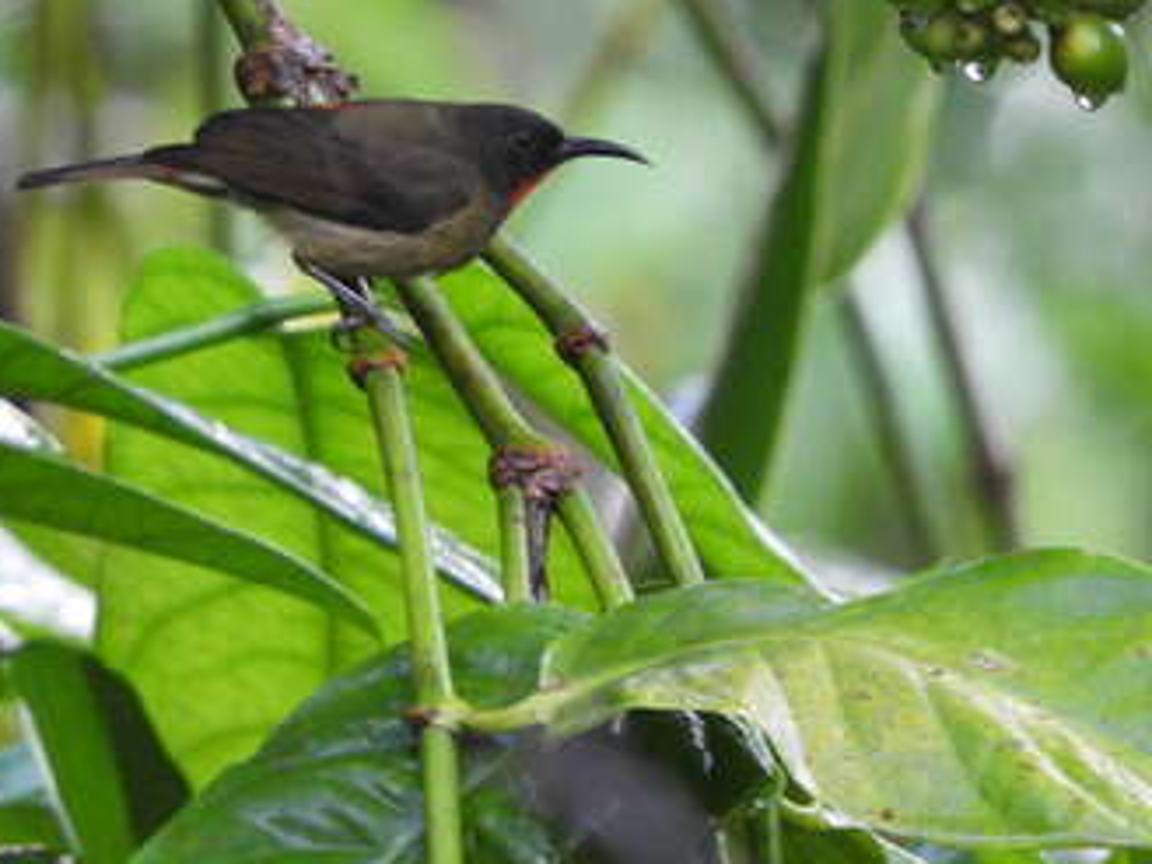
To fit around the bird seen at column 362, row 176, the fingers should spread 0.043m.
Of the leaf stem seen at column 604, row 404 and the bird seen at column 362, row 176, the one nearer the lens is the leaf stem.
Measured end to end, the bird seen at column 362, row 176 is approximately 0.123m.
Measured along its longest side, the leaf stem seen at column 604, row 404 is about 0.057m.
